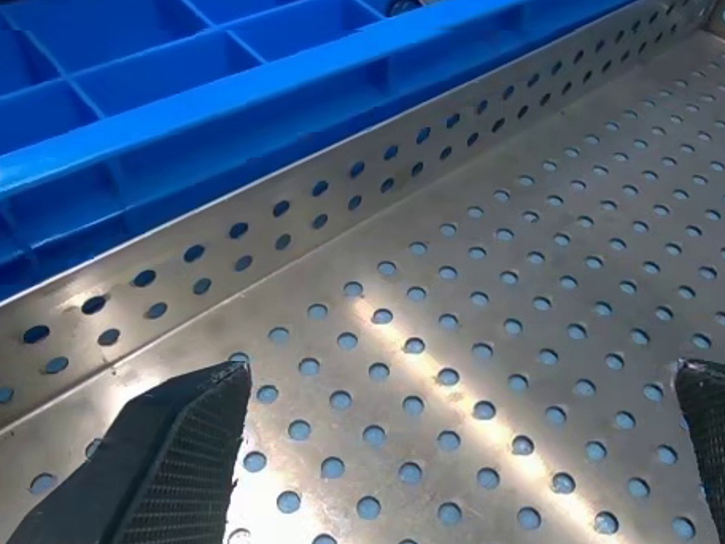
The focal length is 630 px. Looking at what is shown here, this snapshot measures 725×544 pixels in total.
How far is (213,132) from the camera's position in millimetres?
204

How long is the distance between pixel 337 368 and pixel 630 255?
5.14 inches

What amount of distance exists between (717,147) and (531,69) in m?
0.110

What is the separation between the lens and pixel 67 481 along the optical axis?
66 mm

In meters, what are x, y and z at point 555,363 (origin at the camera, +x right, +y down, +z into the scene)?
(0.068, 0.032, 0.217)

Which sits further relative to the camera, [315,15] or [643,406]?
[315,15]

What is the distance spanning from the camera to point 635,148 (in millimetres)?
294

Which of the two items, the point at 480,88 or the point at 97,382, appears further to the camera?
the point at 480,88

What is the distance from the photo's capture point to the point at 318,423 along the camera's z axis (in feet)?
0.646

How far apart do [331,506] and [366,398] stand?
0.038 meters

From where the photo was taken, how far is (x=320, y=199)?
0.224 m

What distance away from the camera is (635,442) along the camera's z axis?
0.198 meters

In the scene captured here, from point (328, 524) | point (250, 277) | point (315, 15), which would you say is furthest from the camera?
point (315, 15)

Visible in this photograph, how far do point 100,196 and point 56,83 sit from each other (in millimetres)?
65

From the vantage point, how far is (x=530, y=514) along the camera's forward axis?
183mm

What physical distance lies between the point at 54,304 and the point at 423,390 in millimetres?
113

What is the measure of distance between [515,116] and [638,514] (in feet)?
0.576

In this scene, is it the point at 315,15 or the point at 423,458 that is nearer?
the point at 423,458

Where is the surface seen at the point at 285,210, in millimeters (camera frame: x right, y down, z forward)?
(-26, -21, 216)

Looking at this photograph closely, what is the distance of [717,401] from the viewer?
87mm

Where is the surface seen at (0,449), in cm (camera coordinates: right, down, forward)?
(-10.7, 5.2, 18.6)

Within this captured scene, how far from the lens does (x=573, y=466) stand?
19.2 cm

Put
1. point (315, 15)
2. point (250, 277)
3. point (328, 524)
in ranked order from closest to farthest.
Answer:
point (328, 524) → point (250, 277) → point (315, 15)
